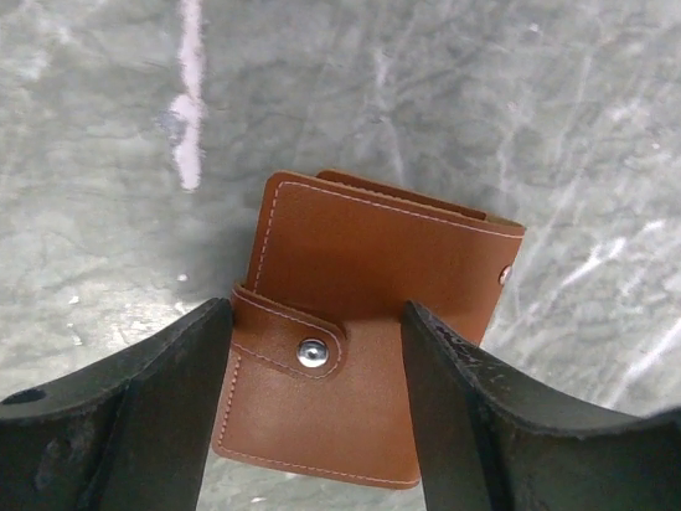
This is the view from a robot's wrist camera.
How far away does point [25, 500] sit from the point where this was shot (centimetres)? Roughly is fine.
6
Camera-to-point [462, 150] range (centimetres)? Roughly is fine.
15
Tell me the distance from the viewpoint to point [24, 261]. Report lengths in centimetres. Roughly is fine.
15
